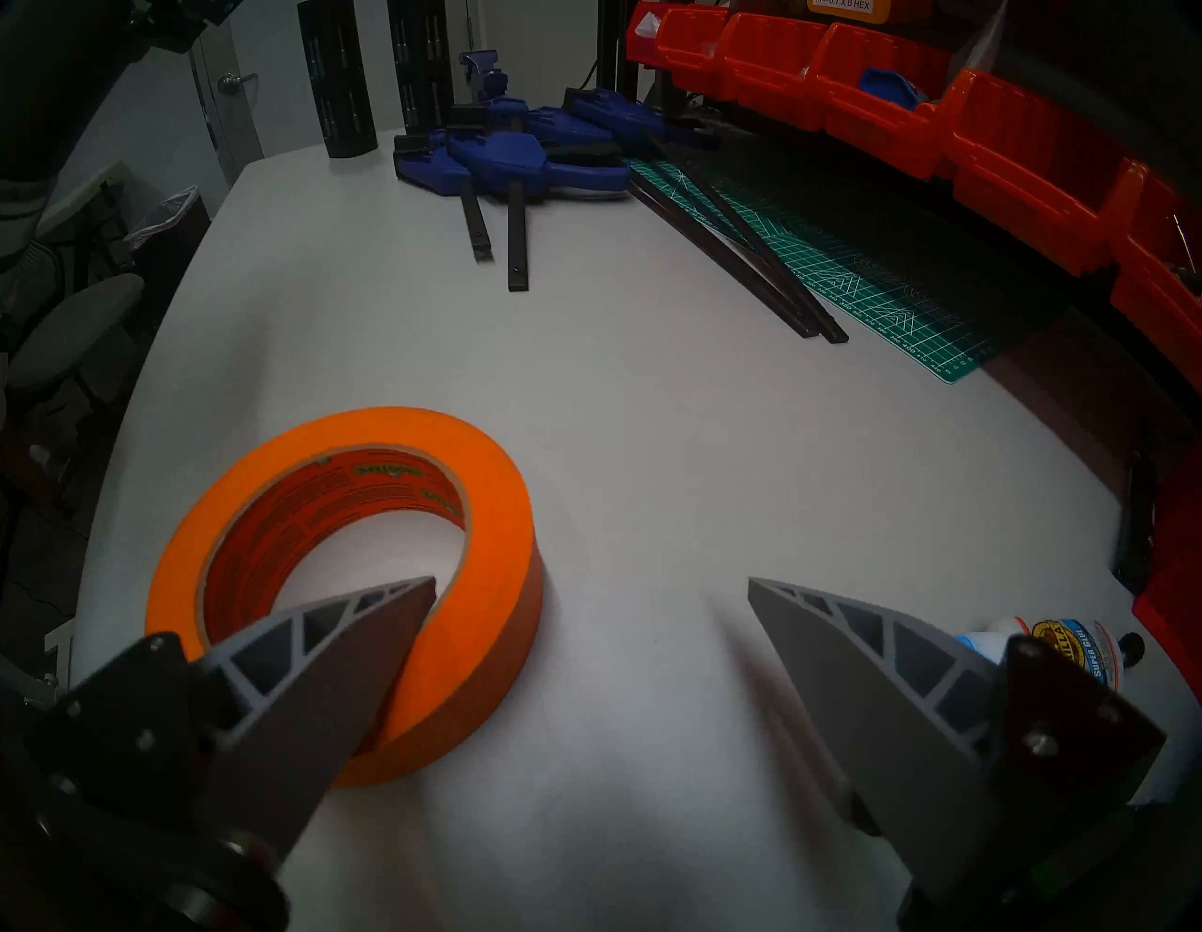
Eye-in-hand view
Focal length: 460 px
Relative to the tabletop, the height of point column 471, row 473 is 0.047 m.
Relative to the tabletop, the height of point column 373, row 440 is 0.044 m.
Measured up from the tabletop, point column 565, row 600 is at 0.000 m.
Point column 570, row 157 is 0.030 m above the tabletop.
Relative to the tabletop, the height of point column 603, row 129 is 0.028 m.
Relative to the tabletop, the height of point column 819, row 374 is 0.000 m.
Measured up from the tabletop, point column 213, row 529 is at 0.047 m.
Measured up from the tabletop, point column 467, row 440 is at 0.047 m.
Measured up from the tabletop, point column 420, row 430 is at 0.046 m.
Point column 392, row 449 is 0.043 m above the tabletop.
